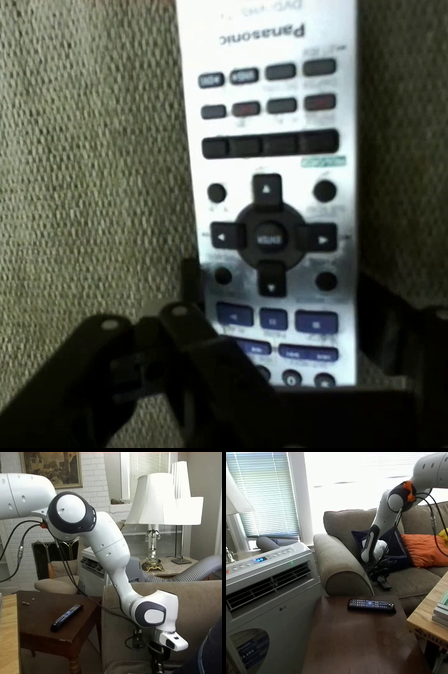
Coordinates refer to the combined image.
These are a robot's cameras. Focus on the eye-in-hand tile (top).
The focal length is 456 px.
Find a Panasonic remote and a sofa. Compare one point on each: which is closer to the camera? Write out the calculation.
Panasonic remote: pixel (272, 193), depth ≈ 13.7 cm
Sofa: pixel (3, 199), depth ≈ 18.8 cm
Depths: 13.7 < 18.8
Answer: Panasonic remote
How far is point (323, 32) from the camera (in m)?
0.123
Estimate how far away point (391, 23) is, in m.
0.139
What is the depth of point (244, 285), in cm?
14.7
